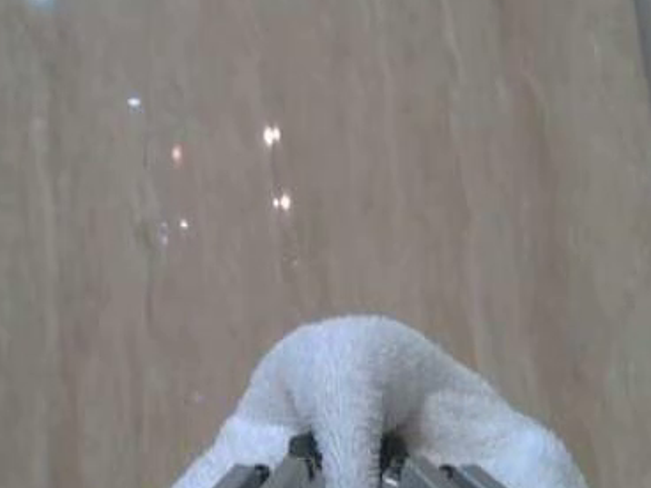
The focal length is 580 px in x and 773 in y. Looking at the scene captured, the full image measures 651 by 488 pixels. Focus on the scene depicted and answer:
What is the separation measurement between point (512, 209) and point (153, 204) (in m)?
0.25

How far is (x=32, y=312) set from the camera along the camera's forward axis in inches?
15.65

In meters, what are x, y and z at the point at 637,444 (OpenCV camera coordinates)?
(0.198, 0.095, 0.360)

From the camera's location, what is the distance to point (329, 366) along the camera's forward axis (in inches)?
7.99

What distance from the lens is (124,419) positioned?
0.38 metres

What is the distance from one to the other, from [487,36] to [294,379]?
27.9 centimetres

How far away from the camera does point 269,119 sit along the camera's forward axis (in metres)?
0.41

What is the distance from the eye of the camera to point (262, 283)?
392 mm

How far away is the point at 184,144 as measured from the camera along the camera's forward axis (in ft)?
1.35

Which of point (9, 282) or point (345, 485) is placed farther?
point (9, 282)

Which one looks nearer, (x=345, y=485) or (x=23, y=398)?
(x=345, y=485)

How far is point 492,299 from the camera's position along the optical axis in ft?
1.25

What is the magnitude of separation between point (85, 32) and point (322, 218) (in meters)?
0.21

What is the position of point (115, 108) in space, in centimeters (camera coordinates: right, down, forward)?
(-15.3, -7.5, 42.0)

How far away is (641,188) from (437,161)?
0.14 m

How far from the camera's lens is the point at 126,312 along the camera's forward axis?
394 millimetres

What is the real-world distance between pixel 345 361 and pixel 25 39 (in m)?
0.36

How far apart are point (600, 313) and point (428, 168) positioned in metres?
0.13

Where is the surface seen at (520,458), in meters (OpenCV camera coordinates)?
(0.069, 0.057, 0.201)

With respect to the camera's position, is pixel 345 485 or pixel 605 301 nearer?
pixel 345 485

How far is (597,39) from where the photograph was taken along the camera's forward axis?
405mm
